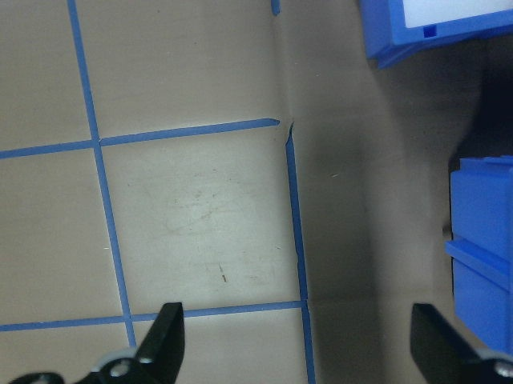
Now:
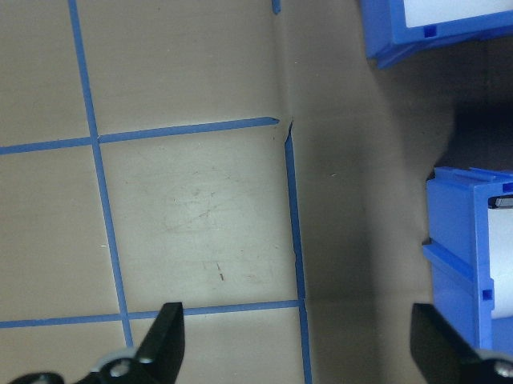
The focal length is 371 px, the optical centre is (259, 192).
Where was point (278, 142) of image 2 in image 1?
[279, 143]
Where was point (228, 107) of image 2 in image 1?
[228, 109]
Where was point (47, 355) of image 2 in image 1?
[51, 358]
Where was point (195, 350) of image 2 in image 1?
[198, 352]
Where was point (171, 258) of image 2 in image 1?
[174, 259]
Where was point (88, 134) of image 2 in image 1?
[89, 137]
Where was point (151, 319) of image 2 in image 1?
[153, 320]
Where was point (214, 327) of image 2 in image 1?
[217, 329]
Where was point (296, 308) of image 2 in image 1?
[298, 309]
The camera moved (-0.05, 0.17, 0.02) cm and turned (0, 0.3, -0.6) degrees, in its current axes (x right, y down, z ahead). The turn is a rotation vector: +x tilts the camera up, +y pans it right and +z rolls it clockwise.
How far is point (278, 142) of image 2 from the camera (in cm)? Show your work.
In image 1: (279, 143)
Lens distortion: small
Without the rotation = (279, 143) rotated by (0, -0.3, 0.6) degrees = (278, 143)
Parallax in y = 143 - 142 = 1 px, too small to triangulate
Estimated depth ≈ 45.4 cm
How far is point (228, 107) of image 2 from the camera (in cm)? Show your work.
In image 1: (228, 109)
Lens distortion: small
Without the rotation = (228, 109) rotated by (0, -0.3, 0.6) degrees = (227, 109)
Parallax in y = 109 - 107 = 2 px, too small to triangulate
Estimated depth ≈ 45.1 cm
